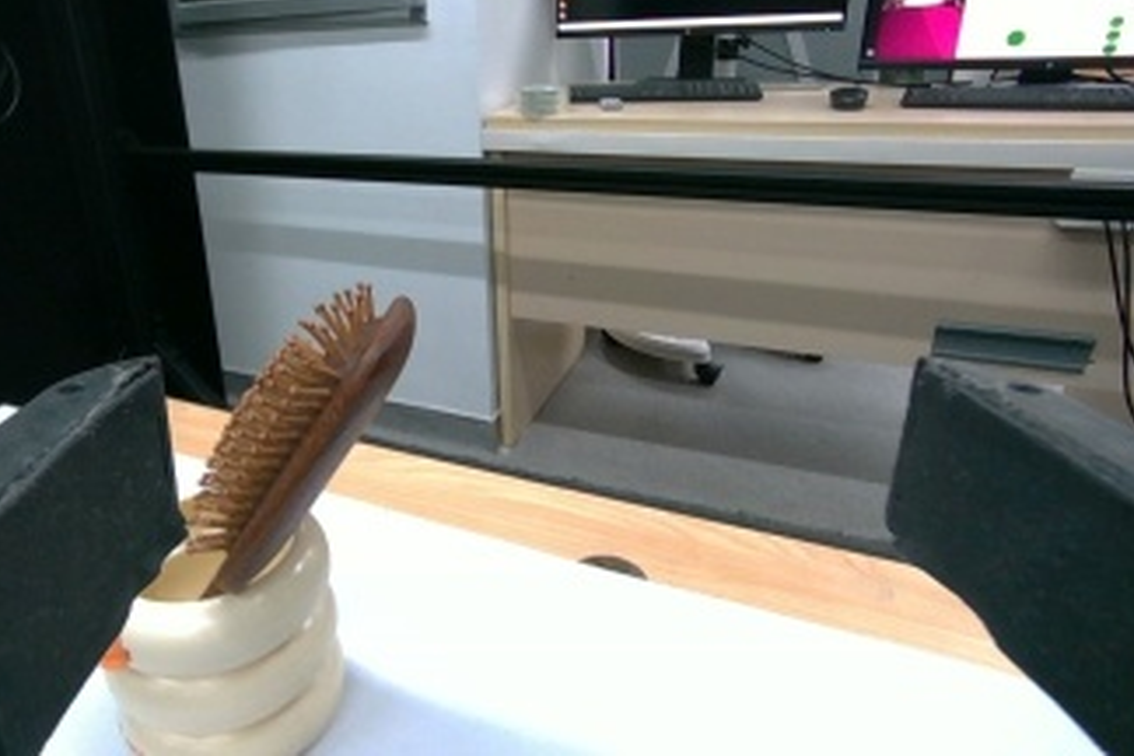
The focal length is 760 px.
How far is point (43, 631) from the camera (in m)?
0.068
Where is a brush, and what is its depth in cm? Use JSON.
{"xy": [309, 404], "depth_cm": 26.1}
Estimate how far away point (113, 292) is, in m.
1.560
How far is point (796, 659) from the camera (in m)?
0.378
